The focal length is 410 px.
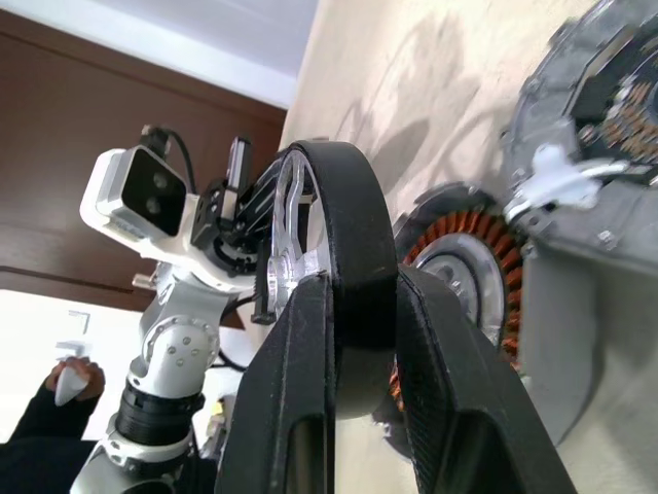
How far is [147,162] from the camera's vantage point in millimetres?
221

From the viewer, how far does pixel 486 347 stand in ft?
0.218

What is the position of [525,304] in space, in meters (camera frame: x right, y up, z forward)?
(0.054, -0.016, 0.108)

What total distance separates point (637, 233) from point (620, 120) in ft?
0.139

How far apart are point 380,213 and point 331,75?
44.6 cm

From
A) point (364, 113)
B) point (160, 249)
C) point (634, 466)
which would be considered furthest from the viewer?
point (364, 113)

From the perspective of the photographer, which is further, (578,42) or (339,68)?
(339,68)

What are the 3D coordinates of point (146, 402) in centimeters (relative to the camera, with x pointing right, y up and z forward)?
(-12.4, -11.0, 28.3)

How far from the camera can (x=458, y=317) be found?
7.1 cm

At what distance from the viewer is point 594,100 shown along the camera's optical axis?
0.362ft

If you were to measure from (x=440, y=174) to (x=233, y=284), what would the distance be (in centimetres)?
13.8

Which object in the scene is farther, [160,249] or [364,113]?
[364,113]

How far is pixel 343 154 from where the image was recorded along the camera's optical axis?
0.109 m

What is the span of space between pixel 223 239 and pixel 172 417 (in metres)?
0.151

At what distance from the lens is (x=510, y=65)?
187 millimetres

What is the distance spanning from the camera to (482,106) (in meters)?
0.204

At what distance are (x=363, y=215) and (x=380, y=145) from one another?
0.746ft

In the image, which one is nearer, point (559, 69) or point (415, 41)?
point (559, 69)

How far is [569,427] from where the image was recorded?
112 millimetres

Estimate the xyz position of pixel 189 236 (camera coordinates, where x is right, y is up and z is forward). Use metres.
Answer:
(-0.078, 0.006, 0.237)

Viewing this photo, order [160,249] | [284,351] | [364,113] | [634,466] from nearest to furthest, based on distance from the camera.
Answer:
[284,351] < [634,466] < [160,249] < [364,113]

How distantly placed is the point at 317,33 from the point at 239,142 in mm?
447

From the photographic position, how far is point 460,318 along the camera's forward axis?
0.071 m
